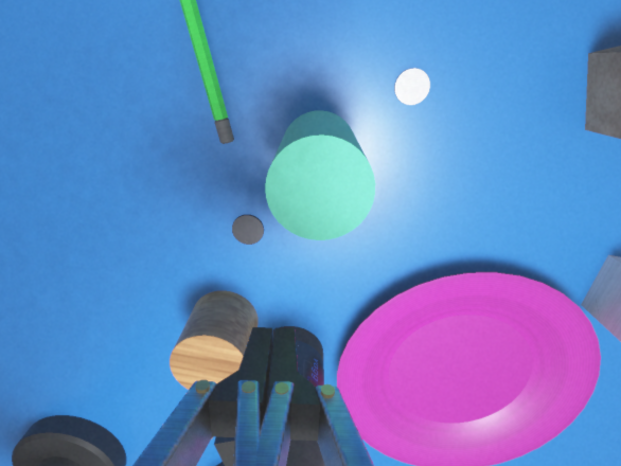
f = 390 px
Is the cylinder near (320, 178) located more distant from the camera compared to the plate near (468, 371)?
no
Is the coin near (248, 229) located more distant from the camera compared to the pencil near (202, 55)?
yes
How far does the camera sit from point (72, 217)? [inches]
9.9 inches
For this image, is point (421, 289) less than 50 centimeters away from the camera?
yes
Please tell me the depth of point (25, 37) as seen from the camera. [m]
0.208 meters
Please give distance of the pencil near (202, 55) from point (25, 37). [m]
0.101 meters
